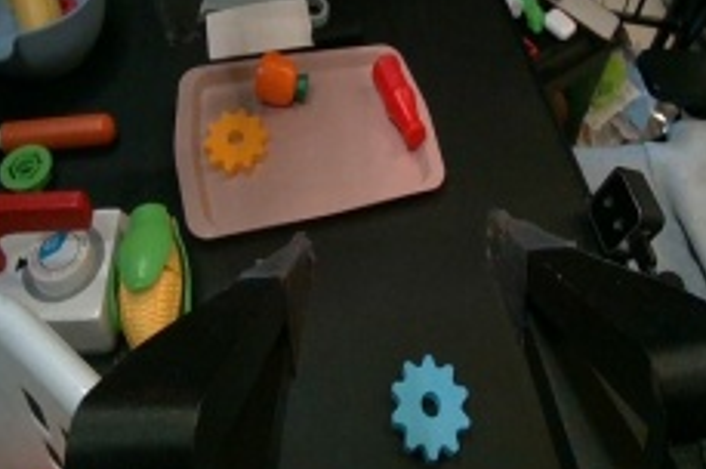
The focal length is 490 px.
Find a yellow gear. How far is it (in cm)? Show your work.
Position in the image: (238, 140)
Edge pixels: (205, 141), (266, 141)
Size in the image = 266 - 205 = 61 px
Real size: about 5.3 cm
Depth = focal length * real size / size in the image = 490 * 5.3 / 61 = 42.6 cm
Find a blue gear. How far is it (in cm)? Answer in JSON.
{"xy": [433, 411], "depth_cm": 33.0}
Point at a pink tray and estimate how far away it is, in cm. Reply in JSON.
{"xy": [331, 189], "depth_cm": 42.1}
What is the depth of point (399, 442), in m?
0.32
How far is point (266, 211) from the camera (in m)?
0.40
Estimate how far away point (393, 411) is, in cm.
33.0
